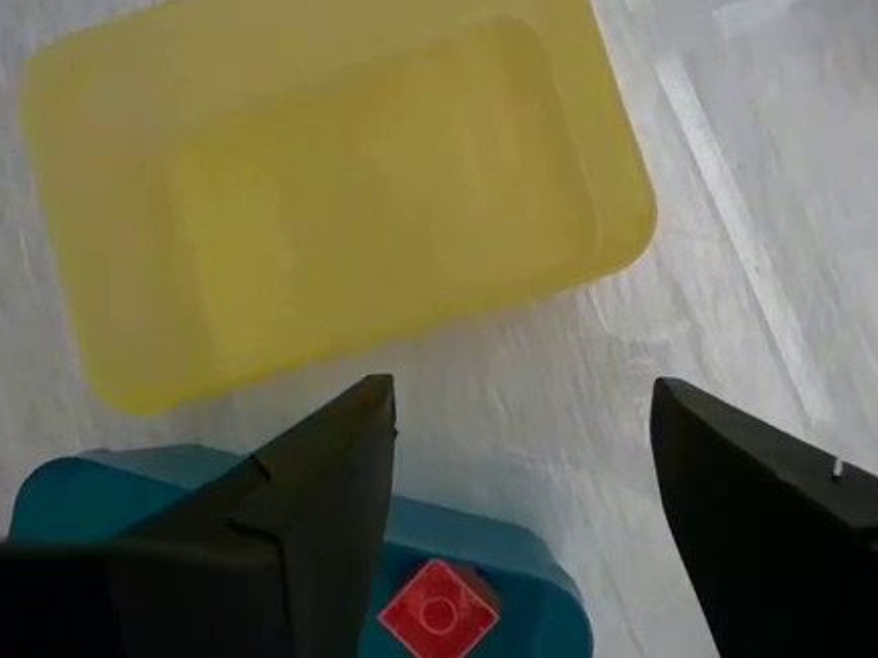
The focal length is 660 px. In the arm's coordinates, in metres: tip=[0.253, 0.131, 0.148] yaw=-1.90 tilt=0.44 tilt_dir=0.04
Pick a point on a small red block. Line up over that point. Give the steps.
Small red block: pixel (440, 616)
Spot straight below the gripper: (562, 362)
Offset right in the picture ~ -0.042 m
Offset up in the picture ~ -0.087 m
Picture right, in the arm's axes = (cos(yaw), sin(yaw)) = (cos(-1.90), sin(-1.90)) = (-0.323, -0.946)
Picture up, in the arm's axes = (-sin(yaw), cos(yaw)) = (0.946, -0.323)
Move = offset right * picture right + offset up * picture up = -0.042 * (-0.323, -0.946) + (-0.087) * (0.946, -0.323) = (-0.069, 0.068) m
New position = tip + move = (0.253, 0.131) + (-0.069, 0.068) = (0.184, 0.199) m
Length of the move = sqrt((-0.069)**2 + 0.068**2) = 0.097 m
Lined up before the move (within 0.02 m)? 0.097 >= 0.02, so no
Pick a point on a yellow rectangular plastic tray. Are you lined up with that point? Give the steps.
Yellow rectangular plastic tray: pixel (340, 169)
Spot straight below the gripper: (562, 362)
Offset right in the picture ~ -0.090 m
Offset up in the picture ~ 0.080 m
Picture right, in the arm's axes = (cos(yaw), sin(yaw)) = (cos(-1.90), sin(-1.90)) = (-0.323, -0.946)
Picture up, in the arm's axes = (-sin(yaw), cos(yaw)) = (0.946, -0.323)
Move = offset right * picture right + offset up * picture up = -0.090 * (-0.323, -0.946) + 0.080 * (0.946, -0.323) = (0.105, 0.059) m
New position = tip + move = (0.253, 0.131) + (0.105, 0.059) = (0.358, 0.190) m
Length of the move = sqrt(0.105**2 + 0.059**2) = 0.120 m
Lined up (within 0.02 m)? 0.120 >= 0.02, so no
